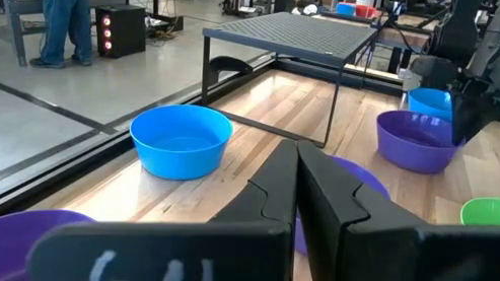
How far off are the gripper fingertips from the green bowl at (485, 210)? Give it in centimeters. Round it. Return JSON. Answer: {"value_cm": 30}
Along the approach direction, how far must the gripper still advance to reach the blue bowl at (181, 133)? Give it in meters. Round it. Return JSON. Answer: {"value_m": 0.29}
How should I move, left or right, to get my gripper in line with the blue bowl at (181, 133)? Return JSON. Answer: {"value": "left"}
